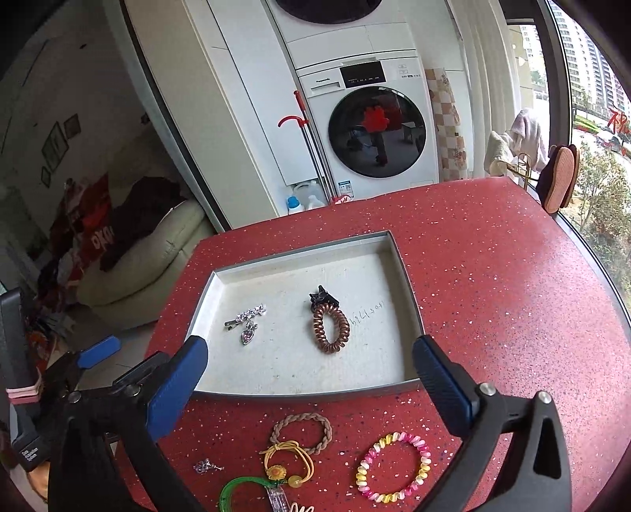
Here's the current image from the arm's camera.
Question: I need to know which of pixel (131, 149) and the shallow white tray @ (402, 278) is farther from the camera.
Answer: Pixel (131, 149)

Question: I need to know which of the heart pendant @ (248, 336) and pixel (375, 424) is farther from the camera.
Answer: The heart pendant @ (248, 336)

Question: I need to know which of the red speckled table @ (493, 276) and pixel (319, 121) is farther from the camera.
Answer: Pixel (319, 121)

